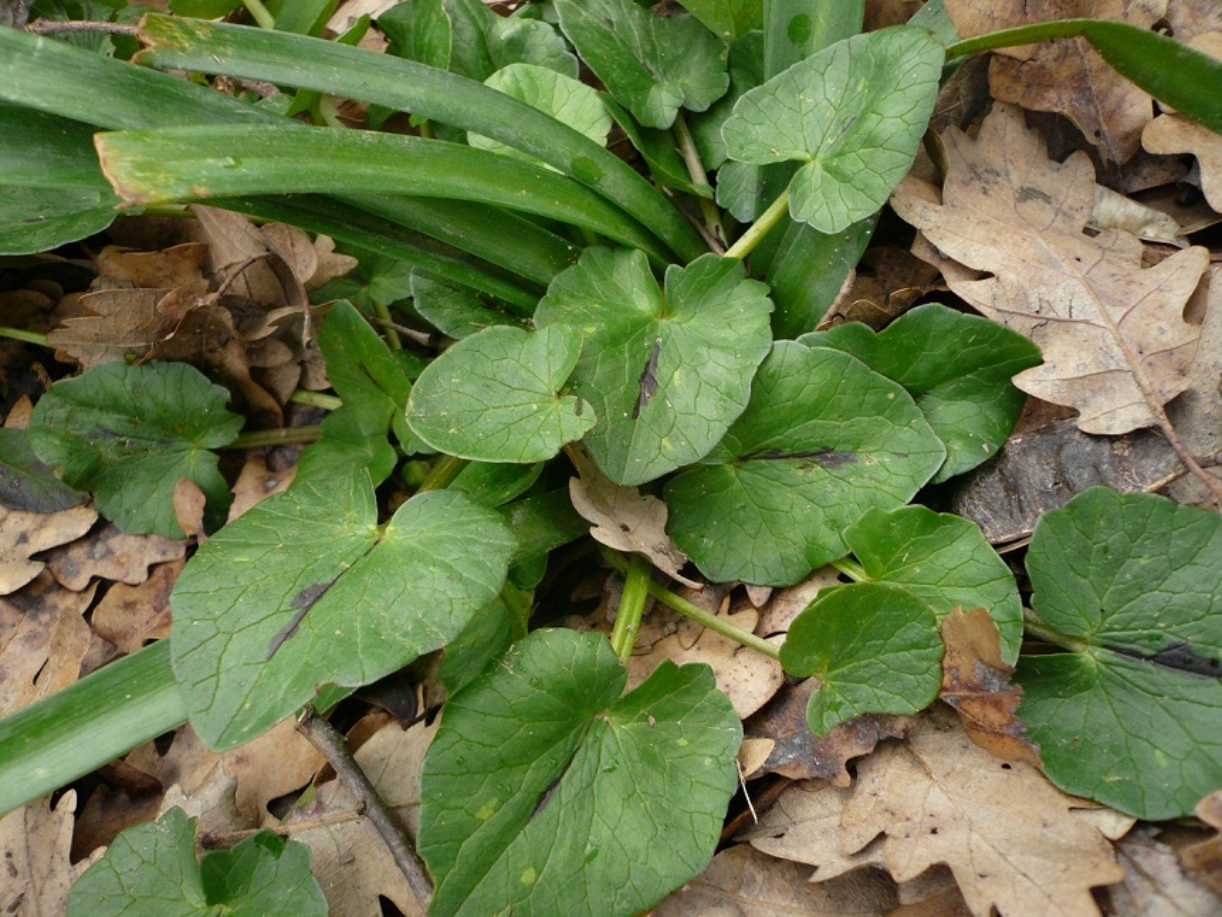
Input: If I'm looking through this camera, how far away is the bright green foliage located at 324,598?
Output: Roughly 6.8 in.
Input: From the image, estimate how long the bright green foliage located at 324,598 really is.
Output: Roughly 2.3 in.
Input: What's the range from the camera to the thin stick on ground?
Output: Roughly 7.7 in.
